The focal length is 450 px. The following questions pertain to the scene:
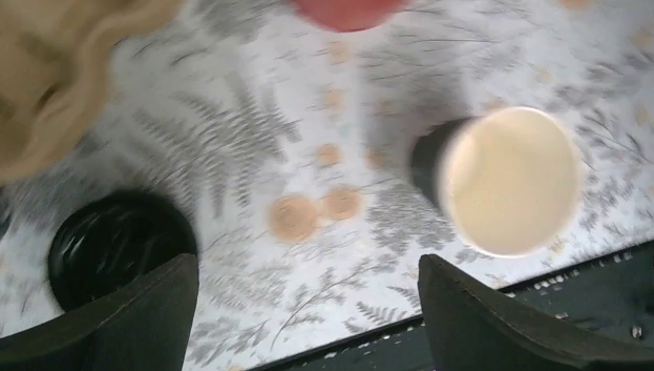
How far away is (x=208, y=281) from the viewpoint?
356 millimetres

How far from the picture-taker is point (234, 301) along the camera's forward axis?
1.188ft

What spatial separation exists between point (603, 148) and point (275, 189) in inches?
11.02

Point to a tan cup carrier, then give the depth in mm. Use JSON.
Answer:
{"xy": [6, 39], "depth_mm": 273}

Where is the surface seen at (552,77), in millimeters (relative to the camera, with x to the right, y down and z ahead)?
(183, -87, 370)

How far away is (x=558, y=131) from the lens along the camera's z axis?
0.870 ft

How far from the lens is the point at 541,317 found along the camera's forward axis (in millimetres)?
90

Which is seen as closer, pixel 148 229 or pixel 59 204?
pixel 148 229

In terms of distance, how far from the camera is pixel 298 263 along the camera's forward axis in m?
0.365

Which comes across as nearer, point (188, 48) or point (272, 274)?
point (188, 48)

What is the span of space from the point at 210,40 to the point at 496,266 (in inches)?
11.69

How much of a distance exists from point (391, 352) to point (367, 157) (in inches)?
6.80

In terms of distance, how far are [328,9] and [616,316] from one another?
1.240 feet

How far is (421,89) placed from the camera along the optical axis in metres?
0.355

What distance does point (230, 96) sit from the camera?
334mm

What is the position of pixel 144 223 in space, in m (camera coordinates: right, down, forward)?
(-0.120, 0.025, 0.292)

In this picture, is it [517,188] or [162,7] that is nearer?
[162,7]

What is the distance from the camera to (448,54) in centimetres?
35.4
